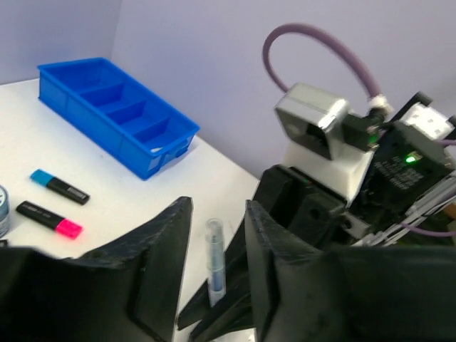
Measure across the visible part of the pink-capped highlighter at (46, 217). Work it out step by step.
Physical span ≈ 10.7 cm
Edge pixels: (20, 204), (79, 234)
Span in pixels = √((79 − 20)² + (234 − 204)²) = 66 px
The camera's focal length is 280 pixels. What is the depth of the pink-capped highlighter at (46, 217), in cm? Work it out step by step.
Depth = focal length × physical span / span in pixels = 280 × 10.7 / 66 = 45.4 cm
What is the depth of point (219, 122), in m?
0.845
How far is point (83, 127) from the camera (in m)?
0.631
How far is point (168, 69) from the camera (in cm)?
83.1
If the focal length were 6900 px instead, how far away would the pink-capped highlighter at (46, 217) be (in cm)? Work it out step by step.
Depth = focal length × physical span / span in pixels = 6900 × 10.7 / 66 = 1118.6 cm
